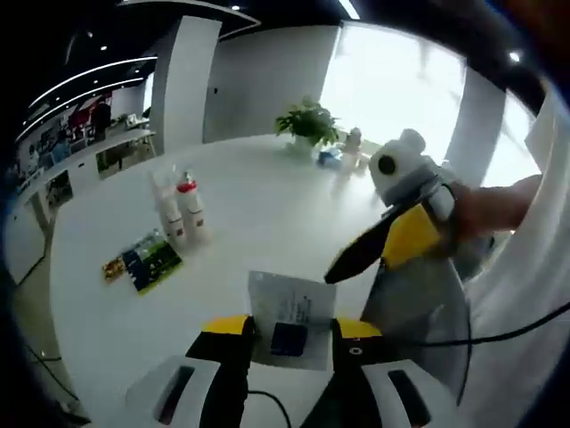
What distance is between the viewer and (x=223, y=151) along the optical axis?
0.950 meters

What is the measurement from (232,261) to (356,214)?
1.448 feet

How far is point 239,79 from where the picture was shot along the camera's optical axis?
2.189m

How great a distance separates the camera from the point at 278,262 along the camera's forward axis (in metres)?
0.391

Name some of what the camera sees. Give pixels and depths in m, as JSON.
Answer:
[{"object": "white box", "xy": [289, 319], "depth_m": 0.106}]

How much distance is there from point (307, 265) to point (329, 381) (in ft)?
0.791

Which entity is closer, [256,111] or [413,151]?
[413,151]

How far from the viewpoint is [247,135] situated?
104.84 inches

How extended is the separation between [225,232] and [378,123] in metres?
2.252

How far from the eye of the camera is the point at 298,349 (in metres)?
0.102

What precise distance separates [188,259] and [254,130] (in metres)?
2.813

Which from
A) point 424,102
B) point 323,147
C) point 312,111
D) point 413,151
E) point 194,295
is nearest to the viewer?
point 413,151

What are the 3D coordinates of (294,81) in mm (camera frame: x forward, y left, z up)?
(1964, -11, 2081)

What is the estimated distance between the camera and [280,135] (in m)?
1.553

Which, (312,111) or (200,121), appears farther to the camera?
(200,121)

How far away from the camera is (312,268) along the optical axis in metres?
0.394

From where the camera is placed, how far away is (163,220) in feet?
1.032

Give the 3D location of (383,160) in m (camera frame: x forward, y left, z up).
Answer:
(0.179, -0.099, 0.080)
